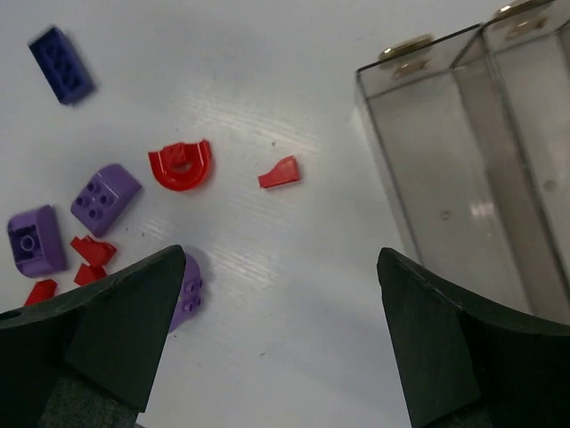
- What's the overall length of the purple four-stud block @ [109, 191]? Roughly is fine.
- 6 centimetres.
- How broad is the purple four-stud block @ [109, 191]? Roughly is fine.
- 4 centimetres.
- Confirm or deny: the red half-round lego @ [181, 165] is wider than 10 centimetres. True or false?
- False.
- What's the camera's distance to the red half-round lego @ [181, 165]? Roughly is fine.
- 29 centimetres.
